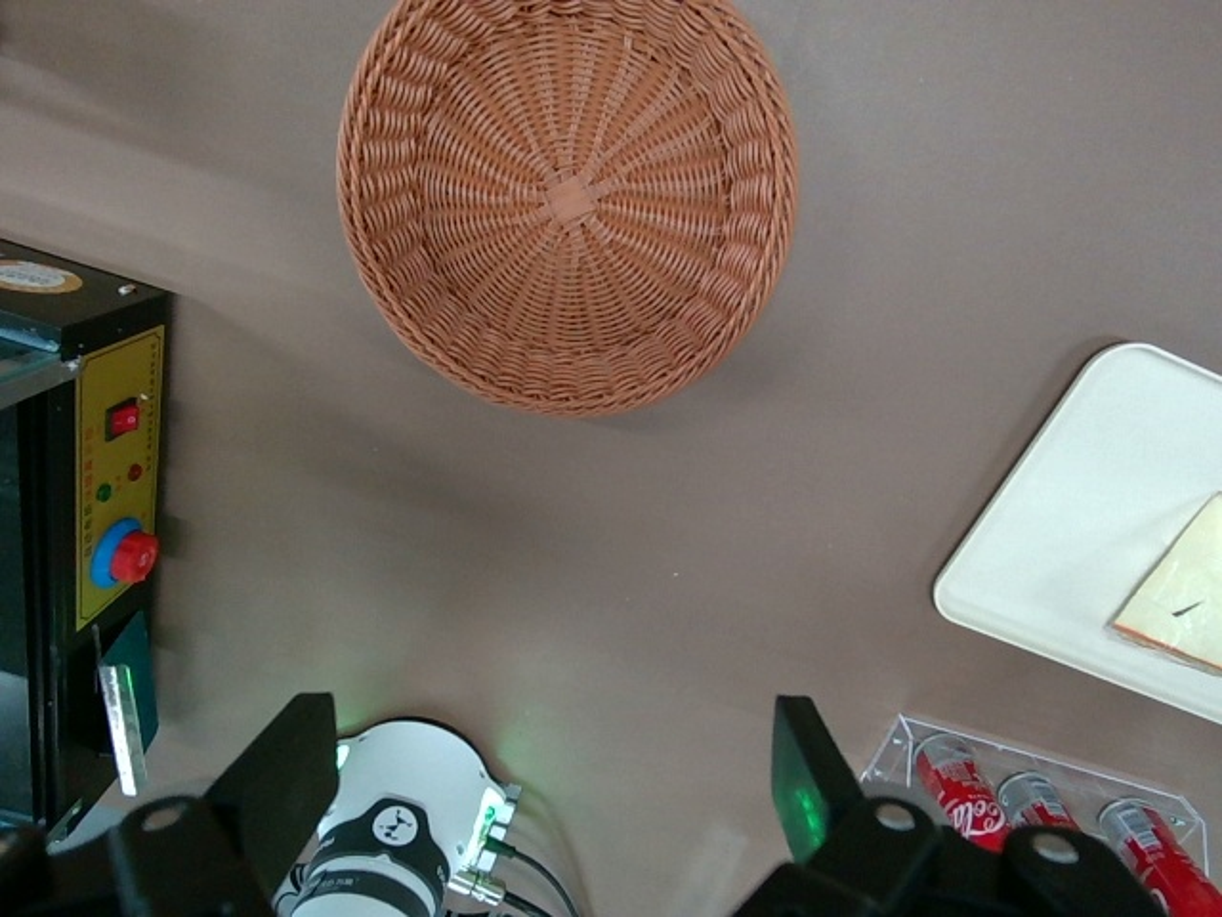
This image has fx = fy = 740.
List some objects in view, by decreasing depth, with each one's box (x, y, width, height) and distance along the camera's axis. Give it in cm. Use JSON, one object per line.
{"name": "clear plastic bin", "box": [861, 714, 348, 157], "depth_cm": 71.2}
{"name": "red soda can", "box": [997, 772, 82, 57], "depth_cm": 70.2}
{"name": "red soda can", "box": [915, 734, 95, 118], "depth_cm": 67.9}
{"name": "red soda can", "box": [1098, 799, 124, 118], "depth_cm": 67.9}
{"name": "white rectangular tray", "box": [934, 344, 288, 378], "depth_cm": 57.6}
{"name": "round wicker basket", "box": [338, 0, 458, 416], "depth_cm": 51.2}
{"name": "black and yellow machine", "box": [0, 241, 170, 596], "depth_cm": 47.9}

